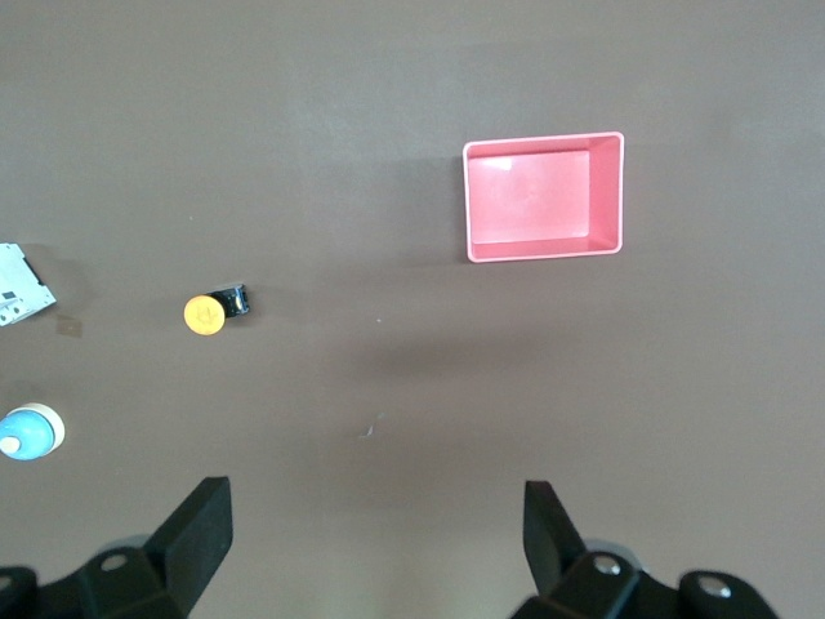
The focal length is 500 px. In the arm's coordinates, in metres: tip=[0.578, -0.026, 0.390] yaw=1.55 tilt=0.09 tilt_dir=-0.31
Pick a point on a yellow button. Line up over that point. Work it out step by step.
Yellow button: pixel (204, 316)
Where the gripper would land: (411, 293)
Gap right in the picture ≈ -0.198 m
Gap up in the picture ≈ -0.008 m
Picture right, in the arm's axes = (cos(yaw), sin(yaw)) = (cos(1.55), sin(1.55)) = (0.021, 1.000)
Picture up, in the arm's axes = (-sin(yaw), cos(yaw)) = (-1.000, 0.021)
Move = gap right * picture right + gap up * picture up = -0.198 * (0.021, 1.000) + (-0.008) * (-1.000, 0.021) = (0.004, -0.198) m
New position = tip + move = (0.578, -0.026) + (0.004, -0.198) = (0.582, -0.224) m
Distance to move = sqrt(0.004^2 + (-0.198)^2) = 0.198 m
Lined up to begin with (within 0.02 m)? 0.198 >= 0.02, so no
